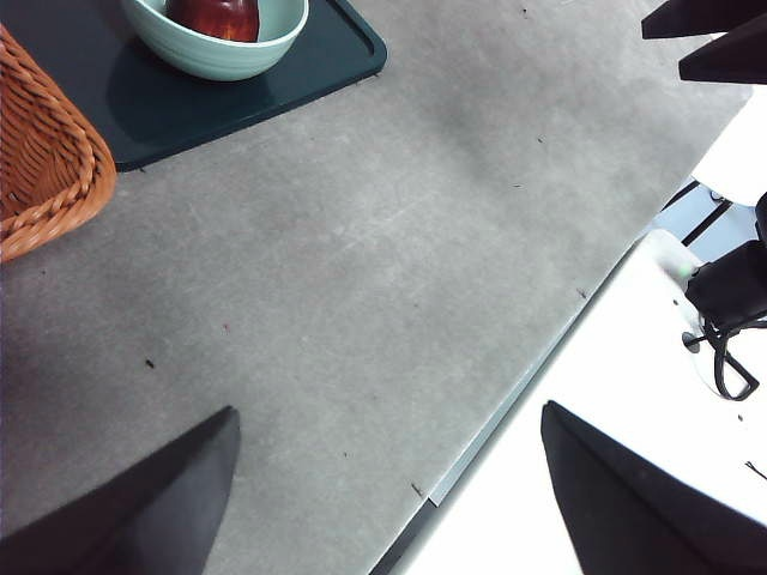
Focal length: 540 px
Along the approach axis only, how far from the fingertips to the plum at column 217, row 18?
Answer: Approx. 26.7 centimeters.
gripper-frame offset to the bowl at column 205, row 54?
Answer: It's 11.2 centimeters to the left, 8.8 centimeters up and 24.8 centimeters forward in the gripper's frame.
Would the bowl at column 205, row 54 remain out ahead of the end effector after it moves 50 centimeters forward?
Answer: Nope
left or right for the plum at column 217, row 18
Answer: Hmm, left.
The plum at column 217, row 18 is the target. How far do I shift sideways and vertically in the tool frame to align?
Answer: The alignment correction needed for the plum at column 217, row 18 in gripper coordinates is 10.8 centimeters to the left and 10.9 centimeters up.
